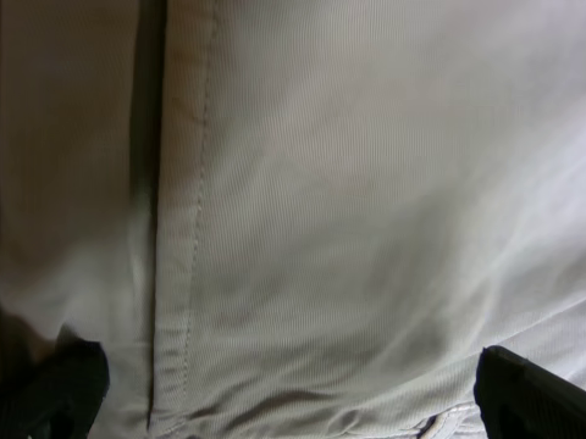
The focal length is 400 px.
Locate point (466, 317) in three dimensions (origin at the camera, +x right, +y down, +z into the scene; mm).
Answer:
(57, 32, 129)

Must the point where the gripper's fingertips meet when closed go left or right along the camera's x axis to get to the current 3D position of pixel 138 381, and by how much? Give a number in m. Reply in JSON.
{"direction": "left", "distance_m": 0.038}

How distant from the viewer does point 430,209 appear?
0.10 m

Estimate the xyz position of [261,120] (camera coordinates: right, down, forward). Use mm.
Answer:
(-6, -20, 81)

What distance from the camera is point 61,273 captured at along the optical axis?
82 millimetres

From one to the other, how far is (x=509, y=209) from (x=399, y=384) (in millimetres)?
67

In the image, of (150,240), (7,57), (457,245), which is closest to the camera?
(7,57)

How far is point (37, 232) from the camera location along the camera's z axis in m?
0.08

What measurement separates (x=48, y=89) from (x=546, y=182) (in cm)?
12.4

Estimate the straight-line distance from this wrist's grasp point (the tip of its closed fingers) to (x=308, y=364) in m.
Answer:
0.02

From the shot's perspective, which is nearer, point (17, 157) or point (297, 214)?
point (17, 157)

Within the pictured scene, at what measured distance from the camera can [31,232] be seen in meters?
0.08

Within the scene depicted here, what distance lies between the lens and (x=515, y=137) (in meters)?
0.10

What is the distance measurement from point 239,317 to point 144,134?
51 mm

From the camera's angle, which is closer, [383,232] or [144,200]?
[144,200]

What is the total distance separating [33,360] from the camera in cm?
8.9

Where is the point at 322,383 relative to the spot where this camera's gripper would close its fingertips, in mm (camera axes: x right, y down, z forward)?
(11, 16, 26)

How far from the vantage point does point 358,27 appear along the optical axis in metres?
0.08

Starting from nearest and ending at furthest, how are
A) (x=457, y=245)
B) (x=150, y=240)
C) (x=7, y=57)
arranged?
1. (x=7, y=57)
2. (x=150, y=240)
3. (x=457, y=245)

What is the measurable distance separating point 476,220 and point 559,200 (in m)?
0.03

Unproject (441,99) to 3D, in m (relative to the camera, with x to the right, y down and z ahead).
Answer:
(0.034, -0.028, 0.092)

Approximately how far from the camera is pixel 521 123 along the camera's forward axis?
0.333ft

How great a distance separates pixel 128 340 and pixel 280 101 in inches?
2.60

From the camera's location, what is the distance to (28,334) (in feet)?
0.28

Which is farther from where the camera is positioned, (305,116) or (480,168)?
(480,168)

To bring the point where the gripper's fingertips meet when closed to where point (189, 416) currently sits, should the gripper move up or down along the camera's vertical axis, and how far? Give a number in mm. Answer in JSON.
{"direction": "down", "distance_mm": 22}
